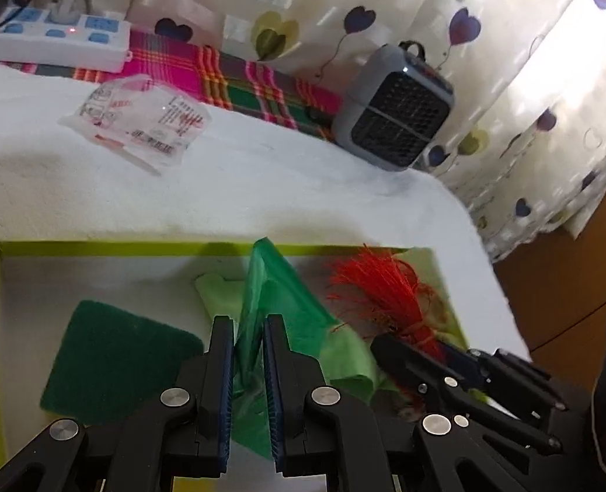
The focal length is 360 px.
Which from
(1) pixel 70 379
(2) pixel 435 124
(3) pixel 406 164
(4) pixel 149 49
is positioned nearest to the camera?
(1) pixel 70 379

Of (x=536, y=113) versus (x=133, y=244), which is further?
(x=536, y=113)

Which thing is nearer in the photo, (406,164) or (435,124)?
(435,124)

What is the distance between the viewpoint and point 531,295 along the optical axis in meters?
0.917

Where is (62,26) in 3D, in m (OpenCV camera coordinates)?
(-0.208, -0.200, 0.224)

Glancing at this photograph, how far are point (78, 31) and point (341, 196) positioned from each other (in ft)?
0.942

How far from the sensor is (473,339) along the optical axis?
0.322 m

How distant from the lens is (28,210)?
0.475 feet

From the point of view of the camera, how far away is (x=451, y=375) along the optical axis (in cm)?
15.3

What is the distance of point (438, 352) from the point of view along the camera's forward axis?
6.94 inches

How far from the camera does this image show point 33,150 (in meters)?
0.161

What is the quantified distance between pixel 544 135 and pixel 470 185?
248mm

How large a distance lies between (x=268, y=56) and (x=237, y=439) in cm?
42.9

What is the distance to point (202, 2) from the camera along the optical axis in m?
0.318

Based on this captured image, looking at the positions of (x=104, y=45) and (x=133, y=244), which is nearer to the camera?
(x=133, y=244)

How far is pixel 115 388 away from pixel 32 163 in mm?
142

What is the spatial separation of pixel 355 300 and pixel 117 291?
0.127 metres

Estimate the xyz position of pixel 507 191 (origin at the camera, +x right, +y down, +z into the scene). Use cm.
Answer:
(54.4, -13.4, 83.0)

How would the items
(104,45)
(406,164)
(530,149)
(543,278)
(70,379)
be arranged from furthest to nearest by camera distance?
(543,278)
(530,149)
(406,164)
(104,45)
(70,379)

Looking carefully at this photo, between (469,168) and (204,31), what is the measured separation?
58.8cm

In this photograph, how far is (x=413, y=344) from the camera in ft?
0.590

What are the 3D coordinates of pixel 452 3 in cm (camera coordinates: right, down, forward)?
(22.7, -33.0, 39.1)

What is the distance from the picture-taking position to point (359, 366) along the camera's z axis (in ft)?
0.546
